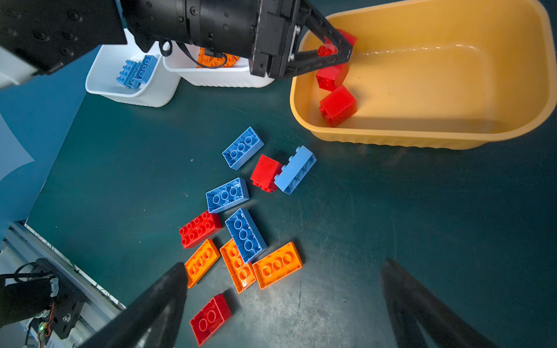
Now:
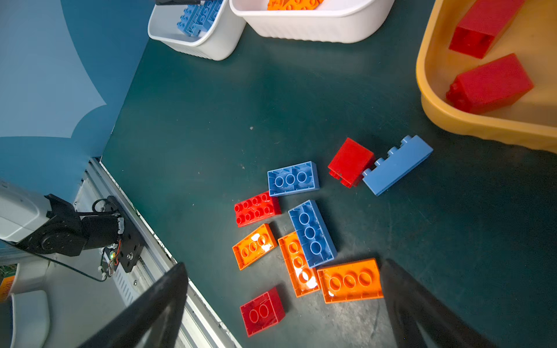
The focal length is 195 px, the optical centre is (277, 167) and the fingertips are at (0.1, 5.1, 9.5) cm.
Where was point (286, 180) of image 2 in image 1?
[222, 197]
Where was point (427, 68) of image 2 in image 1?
[297, 102]
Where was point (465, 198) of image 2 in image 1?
[341, 182]
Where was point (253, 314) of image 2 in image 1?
[202, 323]
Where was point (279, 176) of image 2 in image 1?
[216, 194]
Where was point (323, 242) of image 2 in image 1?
[254, 239]
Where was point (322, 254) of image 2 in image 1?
[254, 249]
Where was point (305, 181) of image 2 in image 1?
[236, 194]
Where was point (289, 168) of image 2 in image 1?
[223, 186]
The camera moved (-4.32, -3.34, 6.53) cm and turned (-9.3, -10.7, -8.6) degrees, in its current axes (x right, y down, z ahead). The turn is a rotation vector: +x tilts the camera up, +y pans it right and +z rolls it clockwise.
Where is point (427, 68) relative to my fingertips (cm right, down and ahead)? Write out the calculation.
In image 1: (297, 102)
Lens distortion: small
Without the rotation = (297, 102) rotated by (9.3, 10.7, 8.6) degrees = (351, 68)
Shift in x = 351 - 427 = -76 px
Pixels from centre = 351 - 277 = 74 px
Depth = (focal length * move right - pixels from centre * move ahead) / shift = (195 * (-4.32) - 74 * 6.53) / (-76) = (-842.4 - 483.22) / (-76) = -1325.62 / (-76) = 17.4 cm
Right of the camera ≈ 13.4 cm
Down from the camera ≈ -8.2 cm
Offset = (right, down, depth) - fingertips = (13.4, -8.2, 17.4) - (0.1, 5.1, 9.5) = (13.3, -13.3, 7.9) cm
Would closing now pinch that exact spot? no
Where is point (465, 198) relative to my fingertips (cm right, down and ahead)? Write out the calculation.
In image 1: (341, 182)
Lens distortion: small
Without the rotation = (341, 182) rotated by (9.3, 10.7, 8.6) degrees = (383, 163)
Shift in x = 383 - 465 = -82 px
Pixels from centre = 383 - 277 = 106 px
Depth = (focal length * move right - pixels from centre * move ahead) / shift = (195 * (-4.32) - 106 * 6.53) / (-82) = (-842.4 - 692.18) / (-82) = -1534.58 / (-82) = 18.7 cm
Right of the camera ≈ 18.1 cm
Down from the camera ≈ 2.8 cm
Offset = (right, down, depth) - fingertips = (18.1, 2.8, 18.7) - (0.1, 5.1, 9.5) = (18.0, -2.3, 9.2) cm
Would closing now pinch that exact spot? no
